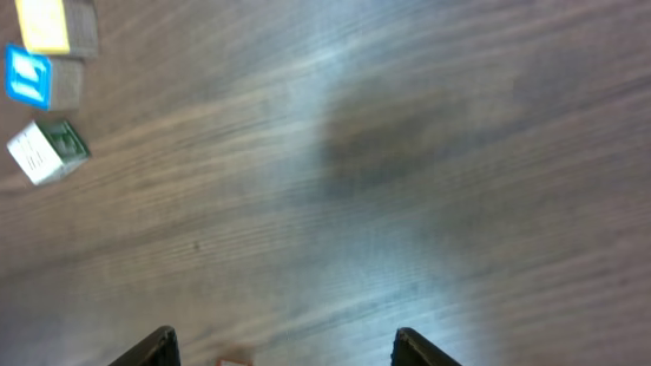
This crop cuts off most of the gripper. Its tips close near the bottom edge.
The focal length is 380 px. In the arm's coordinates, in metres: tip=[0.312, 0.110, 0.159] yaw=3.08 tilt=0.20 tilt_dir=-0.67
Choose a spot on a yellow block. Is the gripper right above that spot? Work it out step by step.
Yellow block: at (52, 21)
Going straight down, the gripper lands at: (325, 186)
Gap right in the image ≈ -0.161 m
Gap up in the image ≈ 0.098 m
Image right, in the arm's axes = (cos(yaw), sin(yaw)) = (cos(3.08), sin(3.08)) = (-0.998, 0.062)
Image up, in the arm's axes = (-sin(yaw), cos(yaw)) = (-0.062, -0.998)
Move = gap right × image right + gap up × image up = -0.161 × (-0.998, 0.062) + 0.098 × (-0.062, -0.998) = (0.155, -0.108) m
New position = tip + move = (0.312, 0.110) + (0.155, -0.108) = (0.467, 0.002) m
Length of the move = √(0.155² + (-0.108)²) = 0.189 m
Lined up (within 0.02 m)? 0.189 ≥ 0.02, so no
